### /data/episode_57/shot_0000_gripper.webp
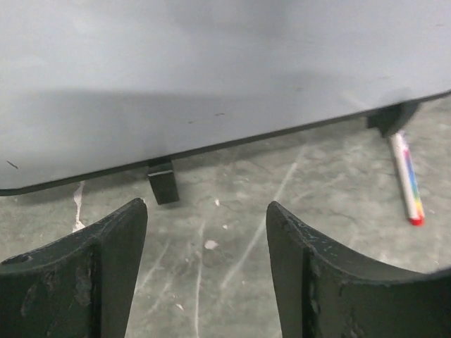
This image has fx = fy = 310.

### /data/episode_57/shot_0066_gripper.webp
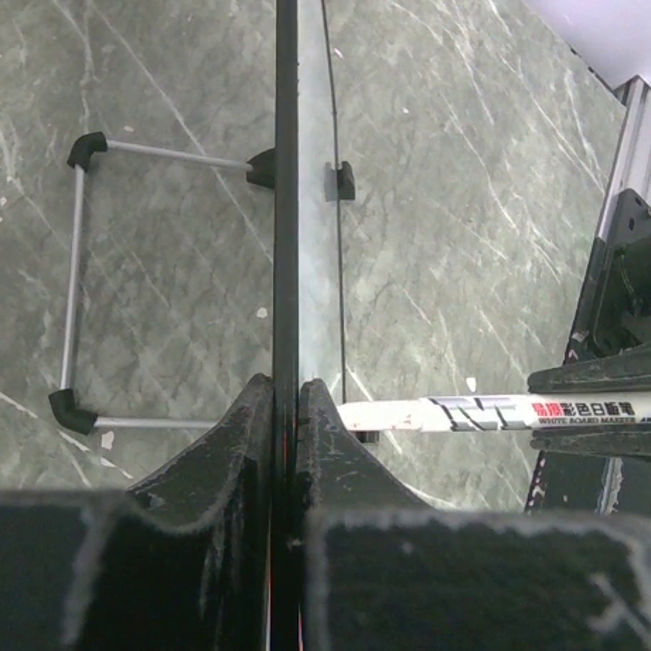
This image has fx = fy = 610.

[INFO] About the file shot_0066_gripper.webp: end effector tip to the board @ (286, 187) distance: 4.8 cm.
